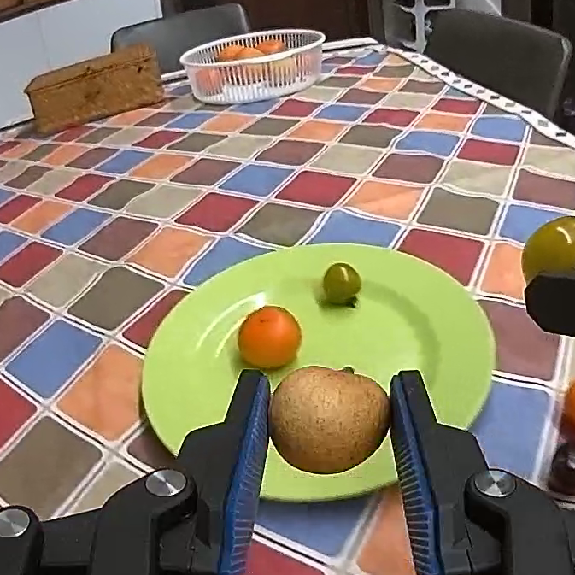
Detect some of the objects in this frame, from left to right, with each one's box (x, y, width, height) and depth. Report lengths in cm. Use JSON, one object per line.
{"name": "brown woven box", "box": [25, 44, 141, 91], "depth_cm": 88.3}
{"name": "black chair", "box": [110, 3, 140, 70], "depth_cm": 121.8}
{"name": "green plate", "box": [142, 244, 353, 257], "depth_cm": 36.0}
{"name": "white plastic basket", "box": [180, 29, 146, 75], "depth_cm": 84.1}
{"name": "orange tomato", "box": [238, 305, 64, 64], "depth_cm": 31.9}
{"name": "black chair", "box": [425, 9, 146, 111], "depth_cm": 71.4}

